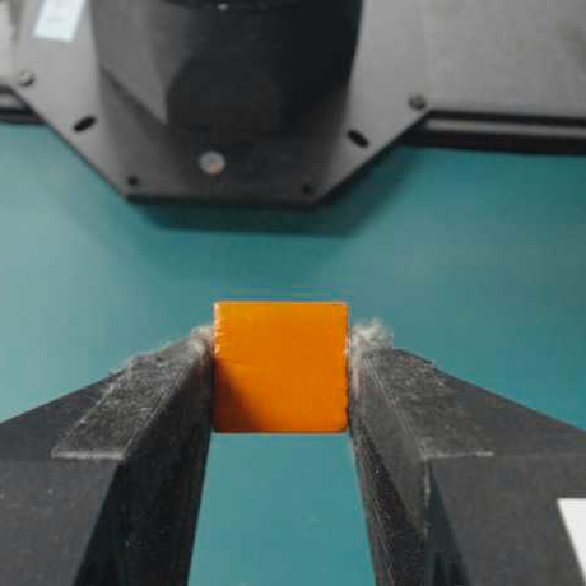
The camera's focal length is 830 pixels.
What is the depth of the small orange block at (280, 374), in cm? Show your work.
True size ≈ 2.5 cm
Edge pixels: (280, 432), (281, 302)
Apparent size = √((281 − 280)² + (432 − 302)²) = 130 px
Distance from the camera = focal length × true size / apparent size = 830 × 2.5 / 130 = 16.0 cm
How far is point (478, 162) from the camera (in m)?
0.39
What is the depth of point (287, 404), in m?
0.16
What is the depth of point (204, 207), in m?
0.36
